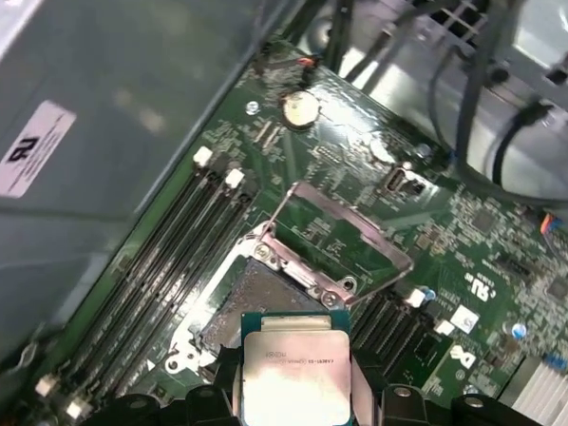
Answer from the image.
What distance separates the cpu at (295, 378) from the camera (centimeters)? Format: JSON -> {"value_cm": 14.8}
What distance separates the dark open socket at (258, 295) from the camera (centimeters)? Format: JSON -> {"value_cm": 21.0}
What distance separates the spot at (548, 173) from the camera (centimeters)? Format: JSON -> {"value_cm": 23.4}
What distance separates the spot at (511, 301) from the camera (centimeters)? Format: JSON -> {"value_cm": 21.7}
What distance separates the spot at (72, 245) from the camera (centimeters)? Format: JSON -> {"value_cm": 16.3}
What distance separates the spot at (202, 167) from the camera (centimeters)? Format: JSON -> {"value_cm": 20.1}
